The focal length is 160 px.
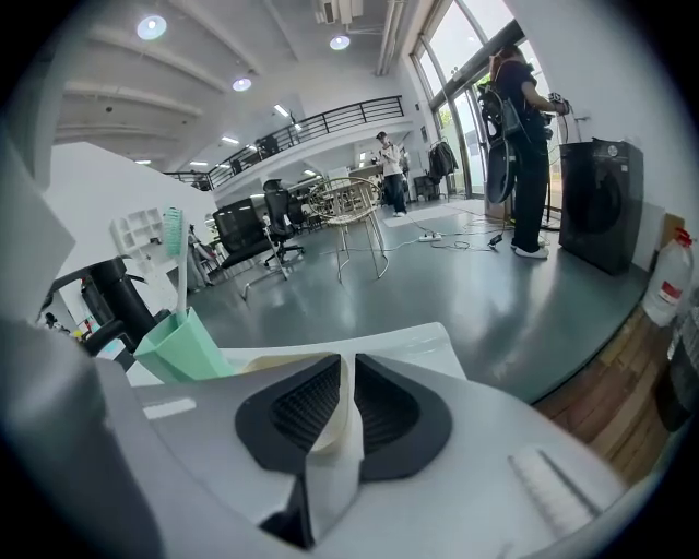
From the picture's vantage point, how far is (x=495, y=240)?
1066mm

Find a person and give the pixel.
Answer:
(520, 142)

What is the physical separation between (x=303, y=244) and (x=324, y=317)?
2.327 m

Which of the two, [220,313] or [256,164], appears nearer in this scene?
[220,313]

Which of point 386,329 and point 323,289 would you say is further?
point 323,289

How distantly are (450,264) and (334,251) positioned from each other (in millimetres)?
1339

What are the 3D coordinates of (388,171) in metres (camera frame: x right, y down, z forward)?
(0.738, -1.811, 2.624)

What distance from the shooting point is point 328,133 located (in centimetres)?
395.9

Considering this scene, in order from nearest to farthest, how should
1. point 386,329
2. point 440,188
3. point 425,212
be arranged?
point 386,329 → point 425,212 → point 440,188

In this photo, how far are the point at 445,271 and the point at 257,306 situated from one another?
4.972 ft

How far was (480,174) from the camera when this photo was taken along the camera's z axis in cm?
250.8

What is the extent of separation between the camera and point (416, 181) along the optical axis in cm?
425.4

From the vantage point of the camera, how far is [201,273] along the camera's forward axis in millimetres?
2382

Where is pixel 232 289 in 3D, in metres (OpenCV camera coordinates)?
(-1.517, 0.212, 1.939)

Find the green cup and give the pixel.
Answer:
[180,344]

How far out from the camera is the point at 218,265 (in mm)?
3384

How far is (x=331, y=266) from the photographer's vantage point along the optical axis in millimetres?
1646

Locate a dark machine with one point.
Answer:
[600,202]

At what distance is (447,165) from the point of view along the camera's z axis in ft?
9.528

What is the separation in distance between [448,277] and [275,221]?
2.056m
